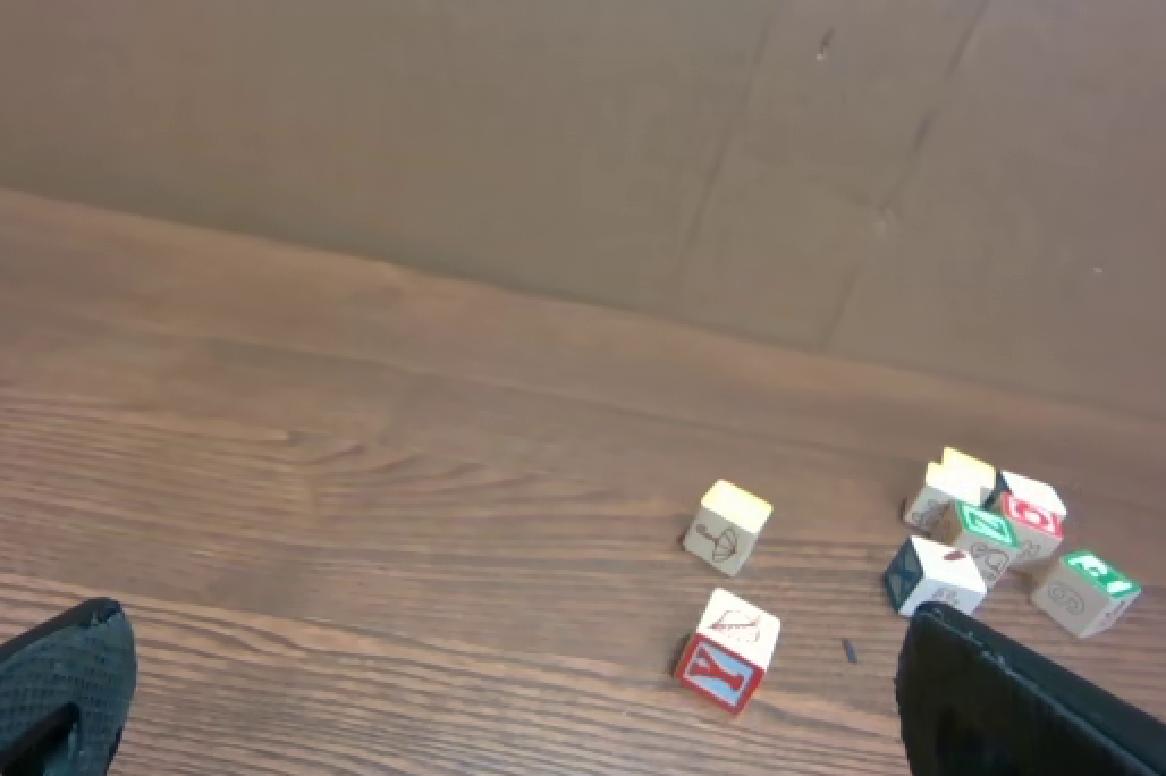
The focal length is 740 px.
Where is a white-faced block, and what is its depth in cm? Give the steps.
Location: (1085, 593)
Opposite edges: (1062, 622), (1107, 566)
Span in the image = √((1107 - 1062)² + (622 - 566)²) = 72 px
Physical span ≈ 3.7 cm
Distance = focal length × physical span / span in the image = 740 × 3.7 / 72 = 38.0 cm
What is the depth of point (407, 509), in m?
0.353
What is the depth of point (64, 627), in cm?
7.9
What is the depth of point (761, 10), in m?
0.504
